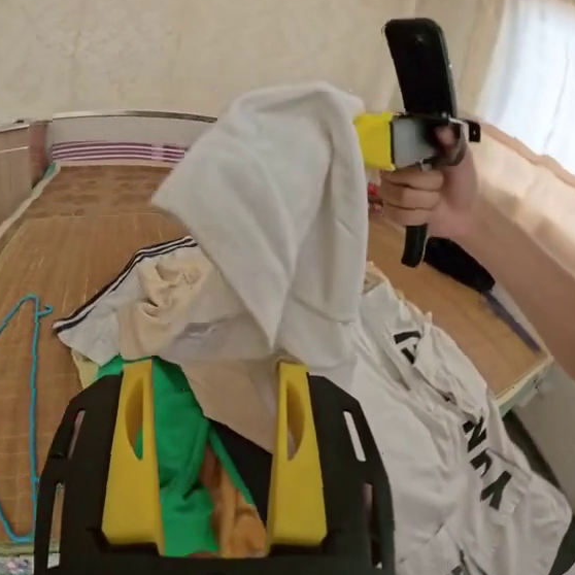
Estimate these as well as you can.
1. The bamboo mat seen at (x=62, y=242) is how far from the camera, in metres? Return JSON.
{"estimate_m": 0.608}
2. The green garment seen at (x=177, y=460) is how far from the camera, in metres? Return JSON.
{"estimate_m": 0.200}
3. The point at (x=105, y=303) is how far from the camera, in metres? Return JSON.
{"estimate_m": 0.378}
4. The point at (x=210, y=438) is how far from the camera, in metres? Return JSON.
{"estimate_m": 0.238}
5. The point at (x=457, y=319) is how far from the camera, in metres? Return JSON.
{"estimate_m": 0.940}
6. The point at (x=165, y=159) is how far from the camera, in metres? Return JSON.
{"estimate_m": 1.591}
